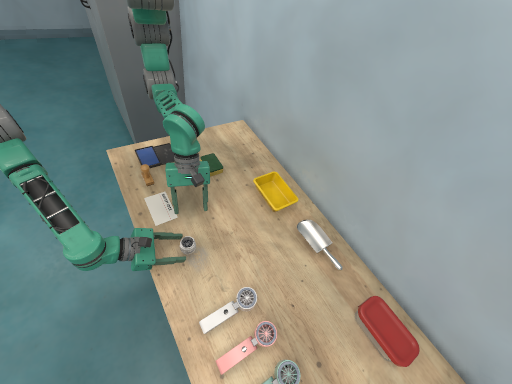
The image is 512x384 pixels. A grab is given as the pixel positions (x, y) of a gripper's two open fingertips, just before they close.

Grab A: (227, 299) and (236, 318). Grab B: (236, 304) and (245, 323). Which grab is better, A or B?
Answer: A

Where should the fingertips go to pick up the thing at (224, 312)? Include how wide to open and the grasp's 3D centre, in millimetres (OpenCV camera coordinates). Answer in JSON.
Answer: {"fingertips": [[224, 302], [232, 322]], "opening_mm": 55, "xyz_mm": [-78, 340, 669]}

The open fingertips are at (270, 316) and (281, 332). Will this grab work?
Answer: No

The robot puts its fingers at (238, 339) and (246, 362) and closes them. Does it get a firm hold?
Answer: Yes

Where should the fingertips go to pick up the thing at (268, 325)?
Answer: [[241, 337], [251, 358]]

